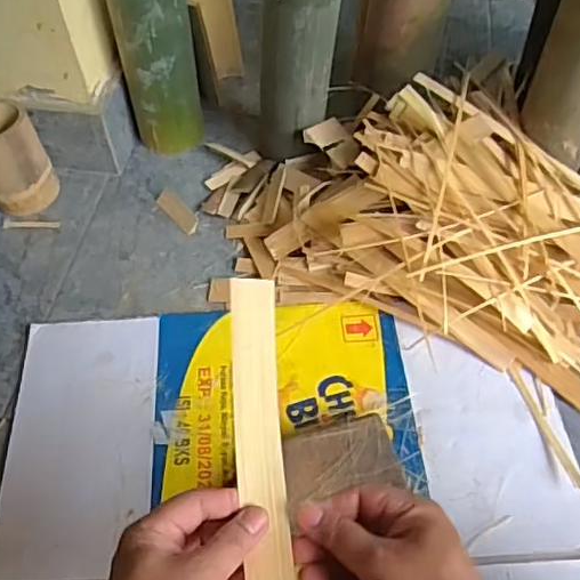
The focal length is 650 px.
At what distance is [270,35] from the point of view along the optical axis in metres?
0.716

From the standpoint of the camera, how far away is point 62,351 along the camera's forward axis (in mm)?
690

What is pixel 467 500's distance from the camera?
0.595 m

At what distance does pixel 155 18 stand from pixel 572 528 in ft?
2.204

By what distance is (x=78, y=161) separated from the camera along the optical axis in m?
0.858

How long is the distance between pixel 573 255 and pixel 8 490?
23.83 inches

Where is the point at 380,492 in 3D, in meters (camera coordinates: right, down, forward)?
(0.057, 0.129, 0.416)

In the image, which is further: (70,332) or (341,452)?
(70,332)

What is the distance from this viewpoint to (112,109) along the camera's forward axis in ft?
2.683

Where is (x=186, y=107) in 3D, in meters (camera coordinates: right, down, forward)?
(-0.136, -0.238, 0.844)

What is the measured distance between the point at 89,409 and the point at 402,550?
38.7cm

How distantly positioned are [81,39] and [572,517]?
0.711 m

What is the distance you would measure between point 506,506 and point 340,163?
1.382 ft

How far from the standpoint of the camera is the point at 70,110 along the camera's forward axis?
797 millimetres

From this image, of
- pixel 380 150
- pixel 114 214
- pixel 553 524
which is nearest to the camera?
pixel 553 524

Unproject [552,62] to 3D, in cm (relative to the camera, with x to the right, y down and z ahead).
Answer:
(26.5, -23.1, 68.0)

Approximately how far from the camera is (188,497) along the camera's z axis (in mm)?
406

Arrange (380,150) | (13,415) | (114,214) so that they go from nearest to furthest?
(13,415) < (380,150) < (114,214)

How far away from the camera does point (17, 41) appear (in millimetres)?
741

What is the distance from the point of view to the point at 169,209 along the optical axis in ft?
2.675

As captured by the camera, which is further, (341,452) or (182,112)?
(182,112)

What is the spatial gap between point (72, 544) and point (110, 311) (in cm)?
25.7
